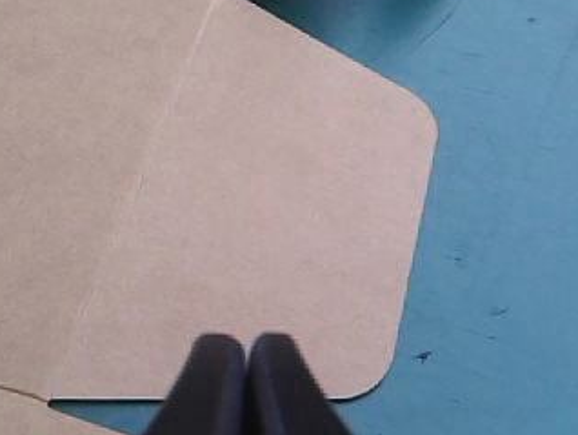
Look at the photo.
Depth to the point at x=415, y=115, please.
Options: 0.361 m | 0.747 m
0.361 m
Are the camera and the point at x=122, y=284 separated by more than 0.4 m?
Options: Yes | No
No
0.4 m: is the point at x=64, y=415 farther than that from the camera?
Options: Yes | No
No
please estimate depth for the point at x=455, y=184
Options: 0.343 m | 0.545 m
0.343 m
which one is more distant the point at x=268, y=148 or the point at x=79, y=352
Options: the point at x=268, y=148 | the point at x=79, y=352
the point at x=268, y=148
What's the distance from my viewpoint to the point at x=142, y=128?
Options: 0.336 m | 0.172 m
0.336 m
